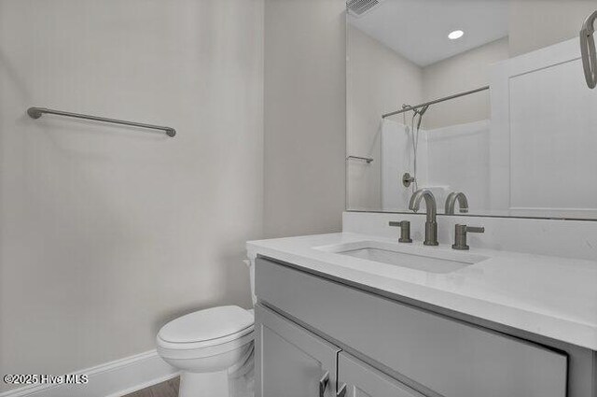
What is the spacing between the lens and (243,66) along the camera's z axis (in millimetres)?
1883

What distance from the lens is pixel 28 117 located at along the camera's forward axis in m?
1.24

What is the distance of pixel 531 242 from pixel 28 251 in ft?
6.17

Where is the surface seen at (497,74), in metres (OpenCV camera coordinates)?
(0.65, -0.40, 0.93)

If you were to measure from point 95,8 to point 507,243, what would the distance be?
6.56 ft

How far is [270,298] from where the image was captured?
917mm

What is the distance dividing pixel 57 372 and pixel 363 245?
147 centimetres

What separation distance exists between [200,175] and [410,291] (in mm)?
1441

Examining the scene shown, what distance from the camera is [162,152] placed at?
5.18 feet

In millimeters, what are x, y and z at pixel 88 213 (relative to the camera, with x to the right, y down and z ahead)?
(-1006, 71, 1375)

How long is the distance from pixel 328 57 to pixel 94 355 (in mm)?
1880

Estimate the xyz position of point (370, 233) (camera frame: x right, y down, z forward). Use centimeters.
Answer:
(32, 16, 128)

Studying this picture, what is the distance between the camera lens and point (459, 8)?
3.45ft

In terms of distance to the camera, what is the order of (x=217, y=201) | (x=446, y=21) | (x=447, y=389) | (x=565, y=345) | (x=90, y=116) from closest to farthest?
(x=565, y=345) → (x=447, y=389) → (x=446, y=21) → (x=90, y=116) → (x=217, y=201)

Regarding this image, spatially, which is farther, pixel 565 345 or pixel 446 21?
pixel 446 21

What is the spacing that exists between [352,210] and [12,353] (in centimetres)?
158

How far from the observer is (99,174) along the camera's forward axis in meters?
1.40

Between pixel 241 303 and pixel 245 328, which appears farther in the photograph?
pixel 241 303

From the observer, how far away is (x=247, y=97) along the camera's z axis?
6.23ft

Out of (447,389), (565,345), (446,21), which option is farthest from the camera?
(446,21)

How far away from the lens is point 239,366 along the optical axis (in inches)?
50.4

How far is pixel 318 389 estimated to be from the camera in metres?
0.72
